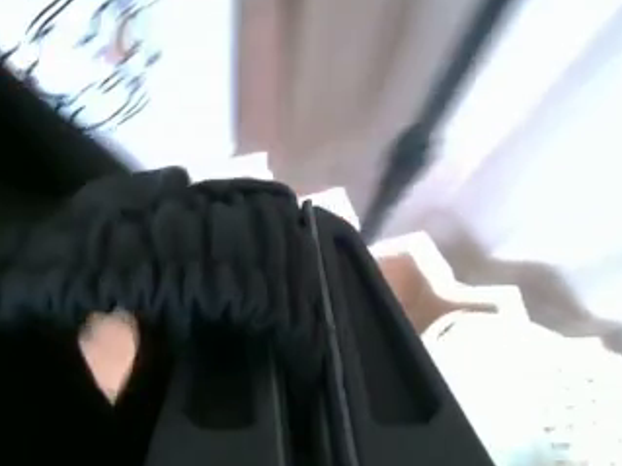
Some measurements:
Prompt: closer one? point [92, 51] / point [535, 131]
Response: point [92, 51]

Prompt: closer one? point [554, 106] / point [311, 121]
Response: point [554, 106]

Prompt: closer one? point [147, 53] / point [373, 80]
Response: point [147, 53]

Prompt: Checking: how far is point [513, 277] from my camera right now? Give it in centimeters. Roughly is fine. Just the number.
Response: 119

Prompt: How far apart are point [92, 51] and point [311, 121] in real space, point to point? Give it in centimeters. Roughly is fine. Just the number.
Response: 44

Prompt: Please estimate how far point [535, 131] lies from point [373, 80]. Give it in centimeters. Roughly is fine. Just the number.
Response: 23

